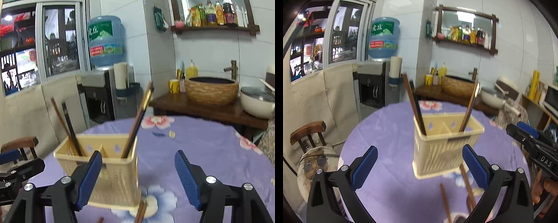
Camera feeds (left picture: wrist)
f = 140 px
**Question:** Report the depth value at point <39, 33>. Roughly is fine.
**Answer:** 721 mm.

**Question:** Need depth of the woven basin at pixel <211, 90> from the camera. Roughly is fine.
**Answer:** 688 mm.

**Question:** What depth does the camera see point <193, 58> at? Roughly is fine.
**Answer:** 1082 mm.

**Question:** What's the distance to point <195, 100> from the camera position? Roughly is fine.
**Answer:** 809 mm.

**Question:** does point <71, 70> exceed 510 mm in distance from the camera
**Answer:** Yep.

